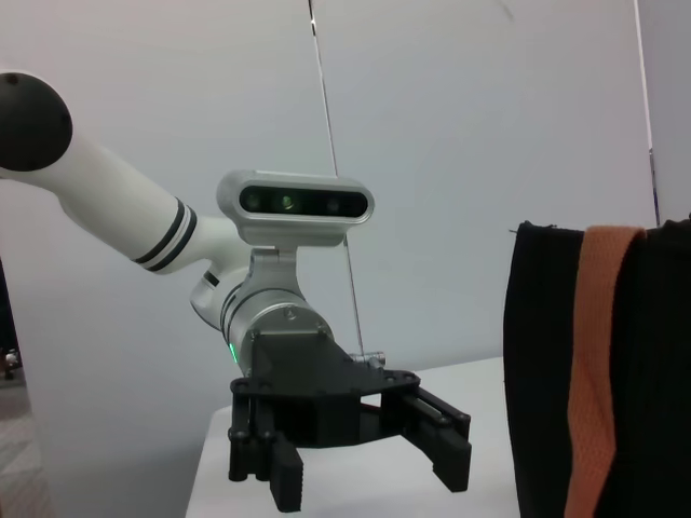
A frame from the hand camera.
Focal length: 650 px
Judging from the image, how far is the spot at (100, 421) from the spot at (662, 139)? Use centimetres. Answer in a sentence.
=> Between the spot at (100, 421) and the spot at (662, 139), the distance is 75.8 centimetres.
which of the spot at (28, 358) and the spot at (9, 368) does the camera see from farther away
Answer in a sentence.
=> For the spot at (28, 358) versus the spot at (9, 368), the deeper object is the spot at (9, 368).
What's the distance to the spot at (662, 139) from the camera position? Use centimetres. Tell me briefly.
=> The spot at (662, 139) is at a depth of 81.4 centimetres.
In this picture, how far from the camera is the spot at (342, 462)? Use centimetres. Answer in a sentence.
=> Seen from the camera, the spot at (342, 462) lies at a depth of 57.2 centimetres.
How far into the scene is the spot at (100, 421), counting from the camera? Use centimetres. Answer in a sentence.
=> The camera is separated from the spot at (100, 421) by 77.5 centimetres.
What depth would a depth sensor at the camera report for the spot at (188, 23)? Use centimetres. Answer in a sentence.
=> From where the picture was taken, the spot at (188, 23) is about 73.5 centimetres away.
